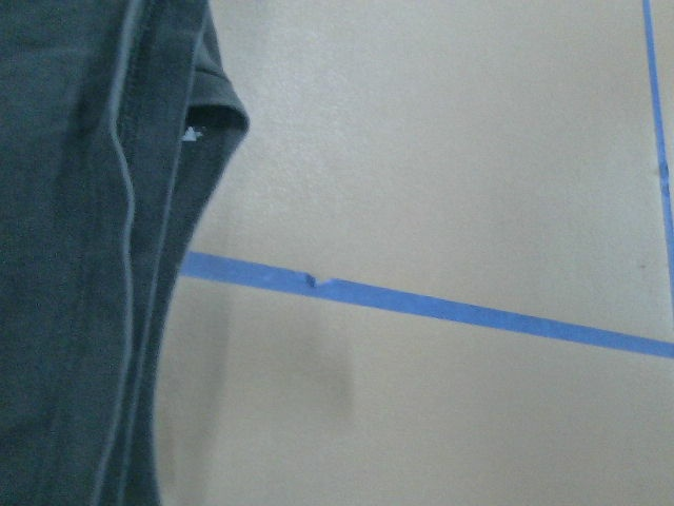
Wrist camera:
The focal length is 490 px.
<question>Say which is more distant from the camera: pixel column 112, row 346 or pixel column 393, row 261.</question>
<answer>pixel column 393, row 261</answer>
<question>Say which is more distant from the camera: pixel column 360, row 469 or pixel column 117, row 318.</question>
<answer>pixel column 360, row 469</answer>
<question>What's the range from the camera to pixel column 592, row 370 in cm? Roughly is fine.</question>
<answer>approximately 28 cm</answer>
